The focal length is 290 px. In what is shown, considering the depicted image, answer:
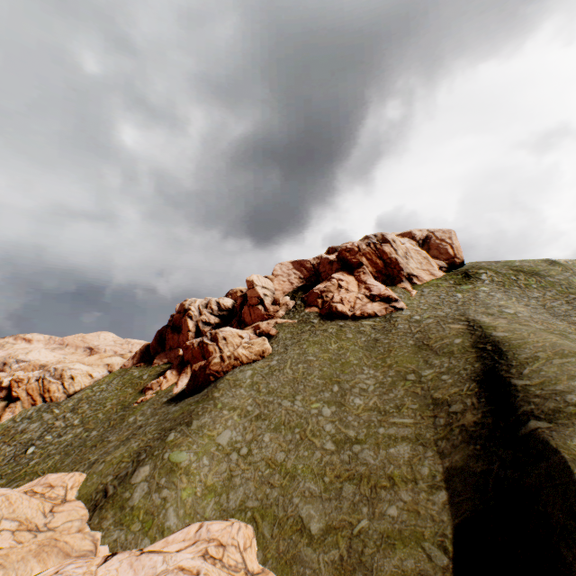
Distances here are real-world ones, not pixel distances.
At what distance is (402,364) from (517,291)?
26.4 meters

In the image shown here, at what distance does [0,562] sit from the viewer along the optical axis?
11.8 meters

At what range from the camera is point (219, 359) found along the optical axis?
34406mm

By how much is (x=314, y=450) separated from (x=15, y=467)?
35027mm

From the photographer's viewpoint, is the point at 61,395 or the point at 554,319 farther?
the point at 61,395

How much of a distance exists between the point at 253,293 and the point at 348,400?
96.8 ft

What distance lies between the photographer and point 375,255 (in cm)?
5100

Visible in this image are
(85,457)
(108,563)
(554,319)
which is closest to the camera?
(108,563)

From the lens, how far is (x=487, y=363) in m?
23.0

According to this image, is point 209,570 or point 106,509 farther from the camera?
point 106,509

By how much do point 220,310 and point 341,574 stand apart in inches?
1926

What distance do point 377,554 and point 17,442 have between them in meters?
47.8

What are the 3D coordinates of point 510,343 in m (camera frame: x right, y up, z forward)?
(18.59, -4.62, 24.03)

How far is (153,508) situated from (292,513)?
914 centimetres

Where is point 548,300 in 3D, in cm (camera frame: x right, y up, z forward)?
(3463, -161, 3828)

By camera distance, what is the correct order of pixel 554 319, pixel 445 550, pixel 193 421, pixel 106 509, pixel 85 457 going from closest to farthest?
pixel 445 550 < pixel 106 509 < pixel 193 421 < pixel 85 457 < pixel 554 319

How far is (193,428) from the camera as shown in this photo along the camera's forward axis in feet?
82.0

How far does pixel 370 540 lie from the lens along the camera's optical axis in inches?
570

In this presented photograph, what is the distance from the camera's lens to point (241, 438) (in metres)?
23.8

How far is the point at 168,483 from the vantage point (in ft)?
66.2

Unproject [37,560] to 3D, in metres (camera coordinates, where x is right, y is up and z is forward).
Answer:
(-11.03, -11.98, 12.67)

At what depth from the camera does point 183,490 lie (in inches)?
770
